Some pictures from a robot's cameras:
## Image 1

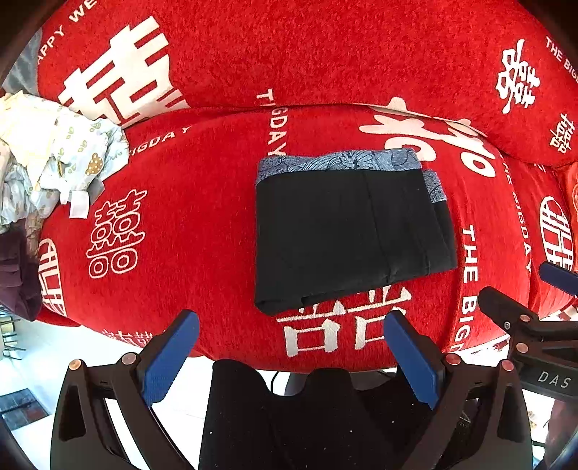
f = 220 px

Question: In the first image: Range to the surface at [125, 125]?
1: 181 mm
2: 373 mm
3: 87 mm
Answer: 2

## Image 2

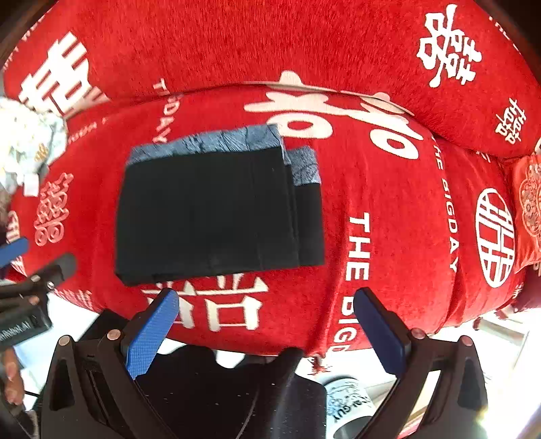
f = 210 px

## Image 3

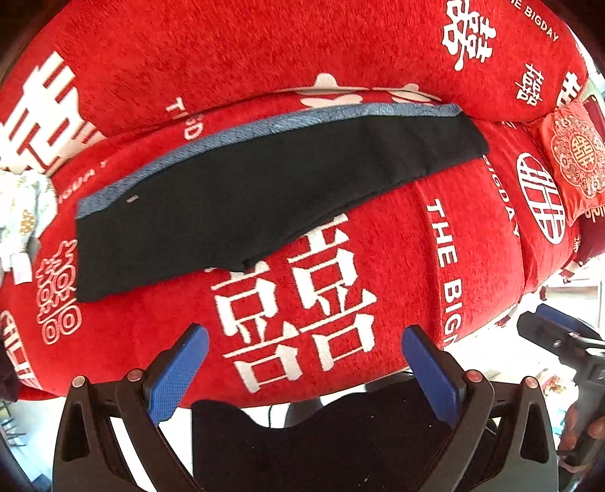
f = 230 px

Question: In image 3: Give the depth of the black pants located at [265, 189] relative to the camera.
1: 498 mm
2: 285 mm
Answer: 2

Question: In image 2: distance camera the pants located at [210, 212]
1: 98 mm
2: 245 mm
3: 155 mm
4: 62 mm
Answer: 2

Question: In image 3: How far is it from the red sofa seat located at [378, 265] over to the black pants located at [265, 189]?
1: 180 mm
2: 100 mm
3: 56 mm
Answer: 1

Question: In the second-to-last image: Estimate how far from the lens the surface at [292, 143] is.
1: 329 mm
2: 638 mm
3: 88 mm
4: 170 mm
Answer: 1

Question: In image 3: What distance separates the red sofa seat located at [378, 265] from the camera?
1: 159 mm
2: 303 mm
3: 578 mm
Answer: 2

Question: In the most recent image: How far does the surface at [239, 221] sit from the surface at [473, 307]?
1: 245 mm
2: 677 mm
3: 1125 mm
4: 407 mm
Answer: 4

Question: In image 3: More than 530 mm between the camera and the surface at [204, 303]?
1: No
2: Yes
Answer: 1

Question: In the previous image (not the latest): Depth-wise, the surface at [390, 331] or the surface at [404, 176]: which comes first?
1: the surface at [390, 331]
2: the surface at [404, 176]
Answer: 1

